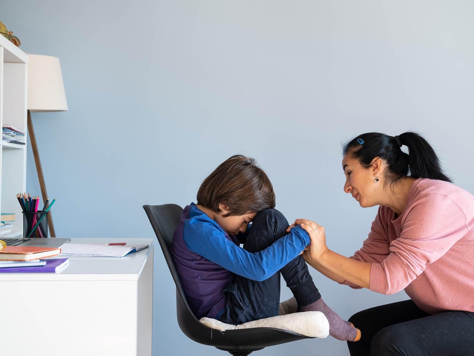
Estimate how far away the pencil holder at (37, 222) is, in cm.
167.7
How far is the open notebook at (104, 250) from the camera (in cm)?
139.2
